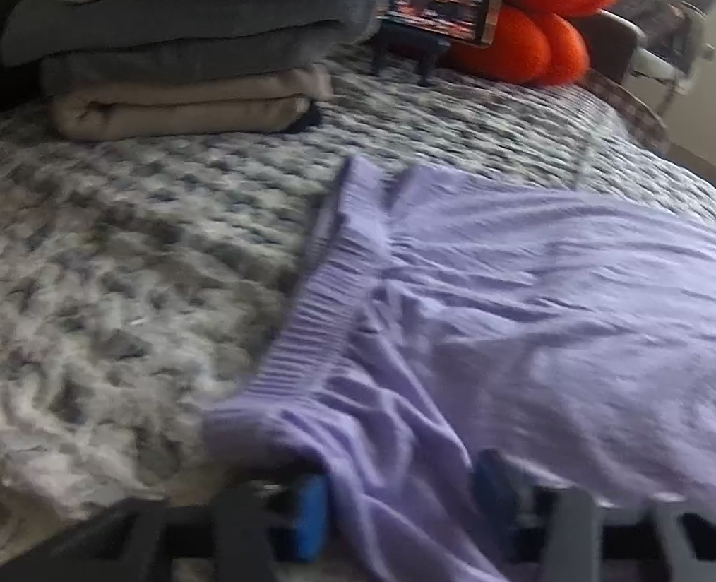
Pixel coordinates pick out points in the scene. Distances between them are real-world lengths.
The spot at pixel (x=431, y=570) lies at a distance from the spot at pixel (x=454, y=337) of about 9 cm.
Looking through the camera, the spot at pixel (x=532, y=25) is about 58 cm away.
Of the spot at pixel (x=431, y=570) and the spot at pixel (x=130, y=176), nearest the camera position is the spot at pixel (x=431, y=570).
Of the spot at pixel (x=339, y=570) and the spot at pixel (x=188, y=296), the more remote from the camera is the spot at pixel (x=188, y=296).
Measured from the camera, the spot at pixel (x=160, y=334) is 19 cm away.
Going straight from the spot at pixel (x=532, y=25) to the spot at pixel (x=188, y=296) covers 58 cm.
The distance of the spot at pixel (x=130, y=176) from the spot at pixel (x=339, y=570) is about 25 cm.
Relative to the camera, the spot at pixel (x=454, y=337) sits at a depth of 20 cm.
